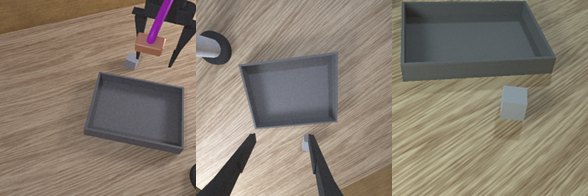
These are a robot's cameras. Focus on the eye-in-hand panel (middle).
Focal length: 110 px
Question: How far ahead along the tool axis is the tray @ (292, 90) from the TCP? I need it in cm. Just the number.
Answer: 22.6

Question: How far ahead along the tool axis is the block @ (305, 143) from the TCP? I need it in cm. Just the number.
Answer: 18.3

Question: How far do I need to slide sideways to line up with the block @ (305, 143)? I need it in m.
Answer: right: 0.055

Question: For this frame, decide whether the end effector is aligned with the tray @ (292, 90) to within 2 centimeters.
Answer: Yep.

